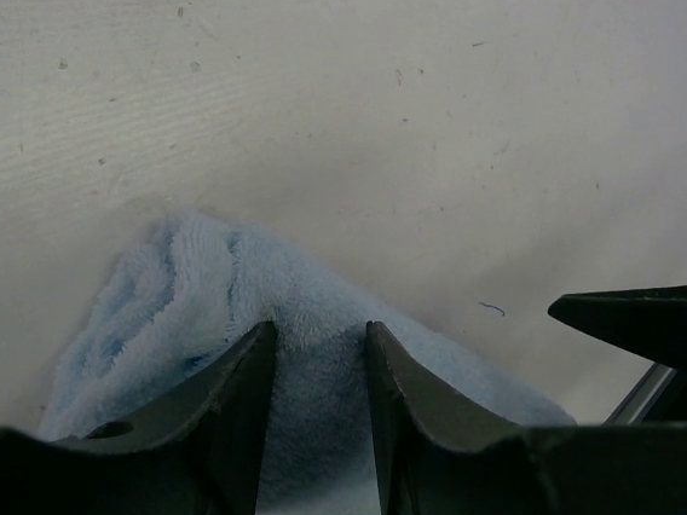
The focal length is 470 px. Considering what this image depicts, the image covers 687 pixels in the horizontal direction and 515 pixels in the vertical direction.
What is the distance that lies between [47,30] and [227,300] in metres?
0.10

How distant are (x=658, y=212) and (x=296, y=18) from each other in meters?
0.34

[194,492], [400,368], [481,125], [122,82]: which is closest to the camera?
[194,492]

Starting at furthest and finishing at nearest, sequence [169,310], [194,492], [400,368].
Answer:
[169,310] > [400,368] > [194,492]

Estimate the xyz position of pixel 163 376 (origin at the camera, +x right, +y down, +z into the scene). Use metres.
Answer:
(-0.050, 0.033, 0.131)

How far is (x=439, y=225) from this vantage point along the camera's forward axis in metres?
0.24

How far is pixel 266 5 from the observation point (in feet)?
0.60

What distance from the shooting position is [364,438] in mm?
153

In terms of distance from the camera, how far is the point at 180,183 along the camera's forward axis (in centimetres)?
16.7

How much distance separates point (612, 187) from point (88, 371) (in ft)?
1.13

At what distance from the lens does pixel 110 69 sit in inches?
6.01

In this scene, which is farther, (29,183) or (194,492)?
(29,183)

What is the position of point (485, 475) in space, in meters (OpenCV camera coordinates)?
(0.013, 0.020, 0.042)

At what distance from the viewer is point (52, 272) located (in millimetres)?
146

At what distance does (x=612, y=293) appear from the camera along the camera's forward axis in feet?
0.56

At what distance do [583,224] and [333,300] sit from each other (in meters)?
0.23

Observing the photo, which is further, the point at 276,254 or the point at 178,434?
the point at 276,254

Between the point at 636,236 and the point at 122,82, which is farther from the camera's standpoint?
the point at 636,236

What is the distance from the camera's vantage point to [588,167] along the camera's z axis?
1.036 ft

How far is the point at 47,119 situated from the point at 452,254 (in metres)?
0.18

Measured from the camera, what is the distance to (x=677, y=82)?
391mm

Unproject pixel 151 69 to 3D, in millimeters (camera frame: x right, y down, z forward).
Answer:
(-66, -64, 160)

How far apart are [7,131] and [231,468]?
12.1cm
